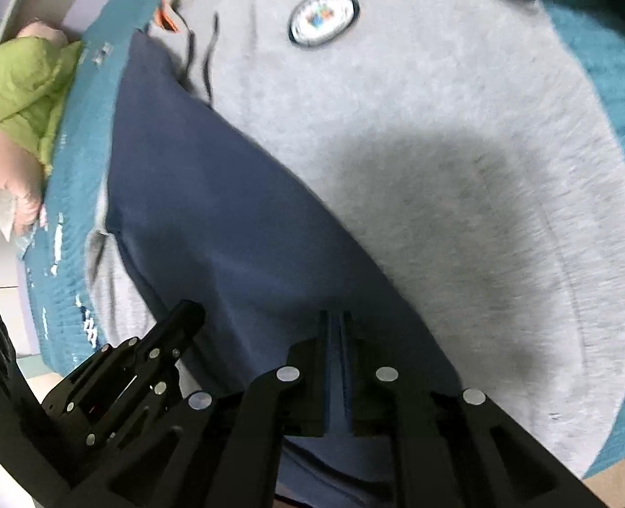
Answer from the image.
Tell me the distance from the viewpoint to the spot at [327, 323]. 0.115 m, roughly.
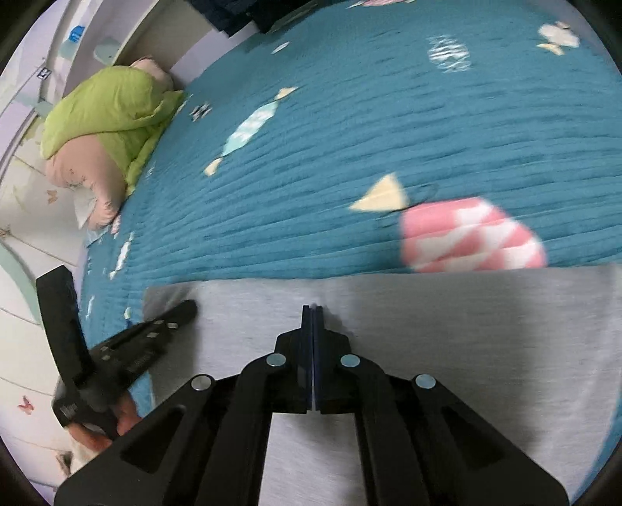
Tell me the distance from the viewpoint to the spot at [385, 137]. 0.183 m, roughly.
